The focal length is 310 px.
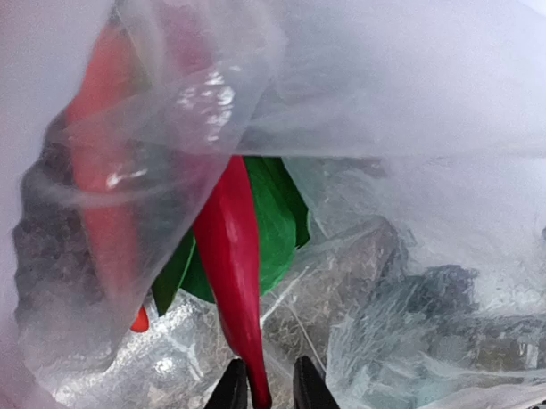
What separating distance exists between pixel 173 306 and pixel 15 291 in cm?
10.4

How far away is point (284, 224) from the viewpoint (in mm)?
147

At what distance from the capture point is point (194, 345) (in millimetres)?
197

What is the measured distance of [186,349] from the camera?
7.53 inches

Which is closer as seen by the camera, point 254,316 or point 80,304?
point 254,316

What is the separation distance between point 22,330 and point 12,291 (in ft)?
0.072

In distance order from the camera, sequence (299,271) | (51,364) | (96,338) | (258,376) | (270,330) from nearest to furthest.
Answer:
1. (258,376)
2. (51,364)
3. (96,338)
4. (270,330)
5. (299,271)

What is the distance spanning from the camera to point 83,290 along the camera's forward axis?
145 mm

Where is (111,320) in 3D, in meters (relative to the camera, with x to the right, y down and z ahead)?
(-0.097, 0.069, 0.157)

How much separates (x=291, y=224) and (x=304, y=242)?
0.052 ft

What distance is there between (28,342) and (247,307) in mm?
135

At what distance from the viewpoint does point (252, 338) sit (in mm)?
83

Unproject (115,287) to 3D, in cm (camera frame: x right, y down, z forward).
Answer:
(-9.0, 4.8, 15.6)

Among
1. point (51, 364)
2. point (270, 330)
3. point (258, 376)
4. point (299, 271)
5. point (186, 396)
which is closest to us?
point (258, 376)

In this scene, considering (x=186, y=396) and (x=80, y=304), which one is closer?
(x=80, y=304)

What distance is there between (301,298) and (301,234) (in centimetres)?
16.4

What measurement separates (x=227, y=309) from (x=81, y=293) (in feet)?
0.377

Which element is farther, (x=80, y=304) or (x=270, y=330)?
(x=270, y=330)

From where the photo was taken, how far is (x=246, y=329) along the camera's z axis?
0.082 meters

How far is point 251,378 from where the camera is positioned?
8.0 centimetres

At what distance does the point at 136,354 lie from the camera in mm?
163

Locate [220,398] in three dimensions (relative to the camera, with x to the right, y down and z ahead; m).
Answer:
(-0.013, 0.049, 0.066)

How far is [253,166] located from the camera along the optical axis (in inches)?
5.60
